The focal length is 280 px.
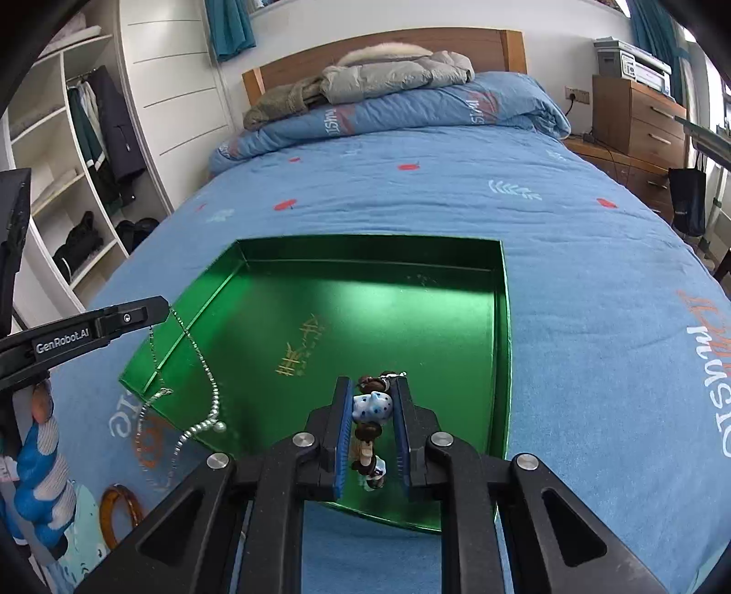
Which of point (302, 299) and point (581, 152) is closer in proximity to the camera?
point (302, 299)

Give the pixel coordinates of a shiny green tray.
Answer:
[498, 293]

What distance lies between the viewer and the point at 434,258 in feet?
0.827

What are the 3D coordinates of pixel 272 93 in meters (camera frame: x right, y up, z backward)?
(-0.446, 0.972, -0.913)

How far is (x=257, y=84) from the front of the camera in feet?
3.772

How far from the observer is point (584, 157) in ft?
2.859

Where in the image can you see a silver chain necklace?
(215, 395)

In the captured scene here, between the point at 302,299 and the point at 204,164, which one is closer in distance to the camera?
the point at 302,299

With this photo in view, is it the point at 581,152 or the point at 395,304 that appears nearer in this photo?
the point at 395,304

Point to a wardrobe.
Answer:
[78,174]

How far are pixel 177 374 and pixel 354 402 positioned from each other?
202mm

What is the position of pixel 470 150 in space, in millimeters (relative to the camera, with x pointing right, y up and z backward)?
(239, 394, -578)

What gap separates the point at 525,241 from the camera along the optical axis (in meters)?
0.277

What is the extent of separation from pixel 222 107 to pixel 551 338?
81.00 inches

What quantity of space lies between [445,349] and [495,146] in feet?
2.248

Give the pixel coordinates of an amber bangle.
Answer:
(120,514)

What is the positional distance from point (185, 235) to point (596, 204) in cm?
79.5

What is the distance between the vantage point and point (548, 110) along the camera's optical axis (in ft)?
2.340

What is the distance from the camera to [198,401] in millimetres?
189

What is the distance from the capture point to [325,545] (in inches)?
4.37

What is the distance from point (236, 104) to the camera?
4.289 ft
